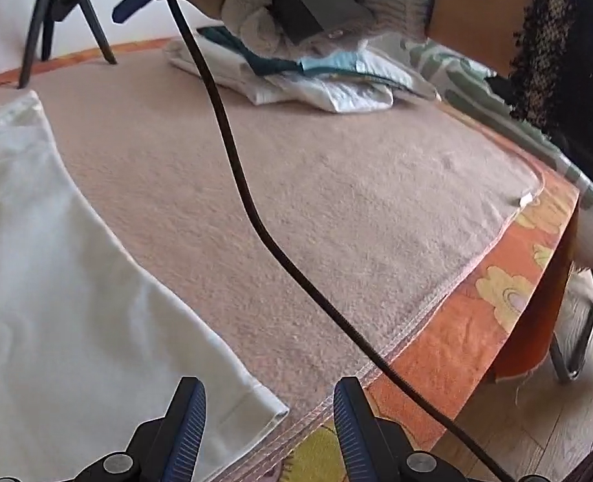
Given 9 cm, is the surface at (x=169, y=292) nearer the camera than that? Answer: Nope.
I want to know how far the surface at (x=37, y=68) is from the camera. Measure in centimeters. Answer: 43.6 cm.
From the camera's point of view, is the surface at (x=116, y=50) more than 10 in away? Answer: Yep.
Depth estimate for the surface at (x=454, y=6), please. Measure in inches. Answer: 6.2 in.
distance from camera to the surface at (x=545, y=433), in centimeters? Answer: 58.3 cm.
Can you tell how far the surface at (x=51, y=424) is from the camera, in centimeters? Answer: 12.3 cm.
